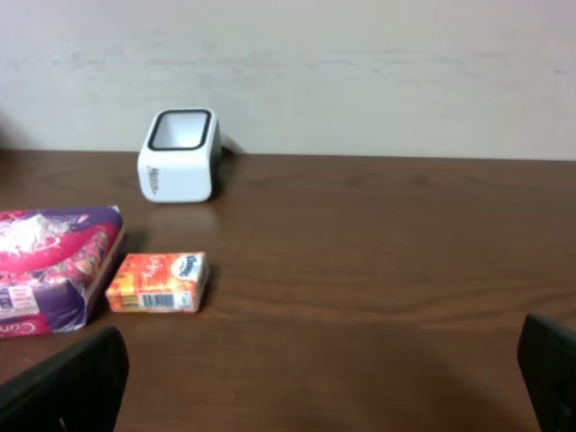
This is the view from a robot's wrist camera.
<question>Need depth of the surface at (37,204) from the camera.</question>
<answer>20.2 inches</answer>
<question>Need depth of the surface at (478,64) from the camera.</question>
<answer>19.6 inches</answer>
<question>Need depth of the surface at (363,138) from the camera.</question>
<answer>22.8 inches</answer>
